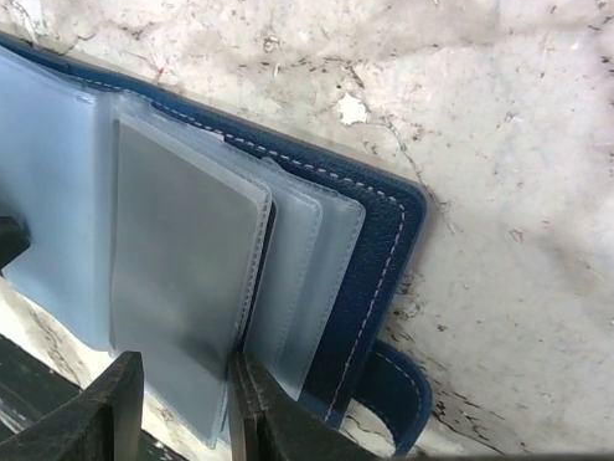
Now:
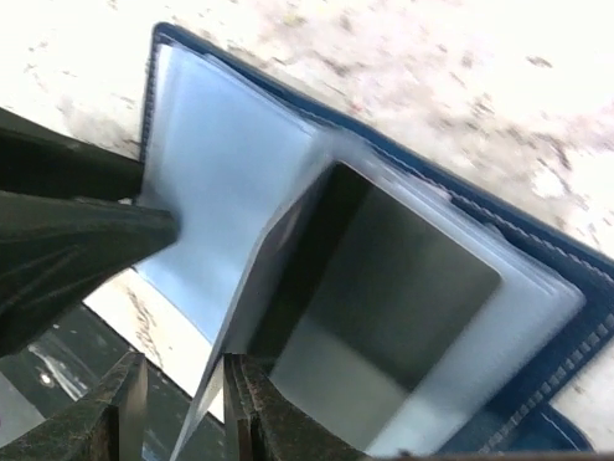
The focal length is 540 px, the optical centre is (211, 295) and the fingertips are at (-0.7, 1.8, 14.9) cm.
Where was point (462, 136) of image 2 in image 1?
[259, 76]
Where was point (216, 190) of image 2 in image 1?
[43, 183]
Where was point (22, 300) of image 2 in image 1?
out of view
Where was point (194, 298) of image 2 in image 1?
[62, 303]
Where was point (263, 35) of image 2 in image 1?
[61, 14]
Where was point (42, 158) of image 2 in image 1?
out of view
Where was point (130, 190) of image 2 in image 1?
out of view
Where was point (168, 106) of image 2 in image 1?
out of view
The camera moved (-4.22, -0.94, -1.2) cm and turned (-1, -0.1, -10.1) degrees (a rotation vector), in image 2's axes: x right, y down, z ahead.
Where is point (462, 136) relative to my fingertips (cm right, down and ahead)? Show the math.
Match in image 1: (259, 76)
Lens distortion: small
Without the rotation = (259, 76) rotated by (1, 0.1, 10.1) degrees = (299, 77)
Shift in x = 299 − 462 = -163 px
Pixels from centre = 299 − 211 = 88 px
Depth = (focal length × move right − pixels from centre × move ahead) / shift = (540 × (-4.22) − 88 × (-1.2)) / (-163) = (-2278.8 − (-105.6)) / (-163) = -2173.2 / (-163) = 13.3 cm
Right of the camera = (x − centre x) × depth / focal length = (462 − 211) × 13.3 / 540 = 6.2 cm
Down from the camera = (y − centre y) × depth / focal length = (136 − 295) × 13.3 / 540 = -3.9 cm
From the fingertips = (right, down, depth) − fingertips = (6.2, -3.9, 13.3) − (-0.7, 1.8, 14.9) = (6.9, -5.7, -1.6) cm
Between the fingers? no
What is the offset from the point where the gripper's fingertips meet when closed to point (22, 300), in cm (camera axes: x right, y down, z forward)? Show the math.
Match in image 1: out of view, so can't triangulate
Estimated depth ≈ 18.2 cm
Right of the camera = (x − centre x) × depth / focal length = (22 − 211) × 18.2 / 540 = -6.4 cm
Down from the camera = (y − centre y) × depth / focal length = (300 − 295) × 18.2 / 540 = 0.2 cm
From the fingertips = (right, down, depth) − fingertips = (-6.4, 0.2, 18.2) − (-0.7, 1.8, 14.9) = (-5.7, -1.6, 3.3) cm
Between the fingers? no
